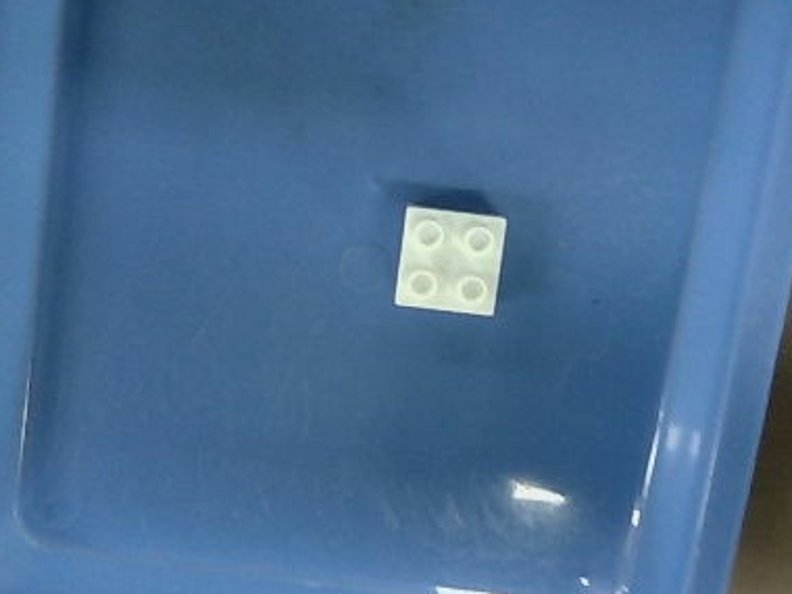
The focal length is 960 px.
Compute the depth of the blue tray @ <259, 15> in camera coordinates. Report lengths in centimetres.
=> 34.2 cm
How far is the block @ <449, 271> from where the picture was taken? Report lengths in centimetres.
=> 35.2 cm
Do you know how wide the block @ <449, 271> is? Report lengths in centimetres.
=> 3.6 cm
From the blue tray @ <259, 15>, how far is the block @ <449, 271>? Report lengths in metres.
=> 0.114 m
